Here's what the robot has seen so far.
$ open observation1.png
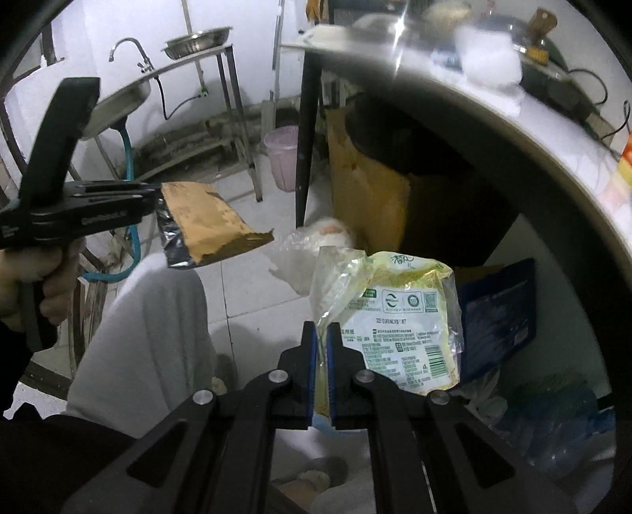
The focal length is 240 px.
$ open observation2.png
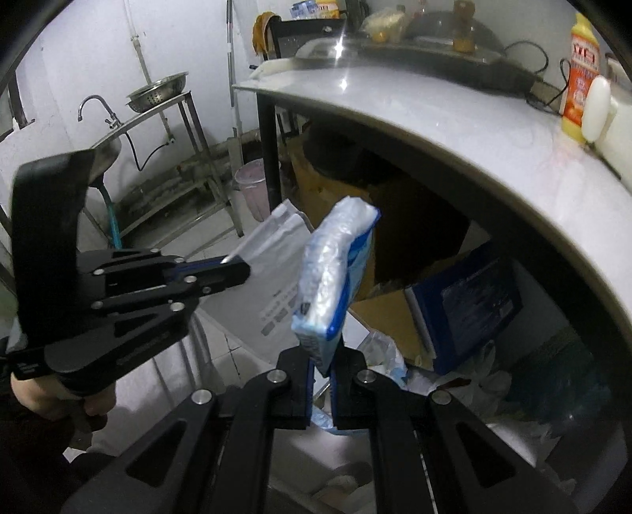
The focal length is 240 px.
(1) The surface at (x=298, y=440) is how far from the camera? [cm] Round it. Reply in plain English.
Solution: The surface at (x=298, y=440) lies at roughly 59 centimeters from the camera.
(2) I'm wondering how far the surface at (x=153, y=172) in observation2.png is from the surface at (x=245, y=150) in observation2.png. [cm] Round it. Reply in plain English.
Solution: distance from the surface at (x=245, y=150) in observation2.png to the surface at (x=153, y=172) in observation2.png is roughly 65 centimeters
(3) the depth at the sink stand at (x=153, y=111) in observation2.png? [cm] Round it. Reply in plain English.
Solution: The sink stand at (x=153, y=111) in observation2.png lies at roughly 57 centimeters from the camera.
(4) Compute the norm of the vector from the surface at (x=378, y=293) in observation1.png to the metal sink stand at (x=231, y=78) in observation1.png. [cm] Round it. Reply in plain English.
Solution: A straight line from the surface at (x=378, y=293) in observation1.png to the metal sink stand at (x=231, y=78) in observation1.png would be 89 centimeters long.
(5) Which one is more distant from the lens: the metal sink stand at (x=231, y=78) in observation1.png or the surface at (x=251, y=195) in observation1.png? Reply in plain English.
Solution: Ranking the metal sink stand at (x=231, y=78) in observation1.png and the surface at (x=251, y=195) in observation1.png by depth, the farther comes out as the surface at (x=251, y=195) in observation1.png.
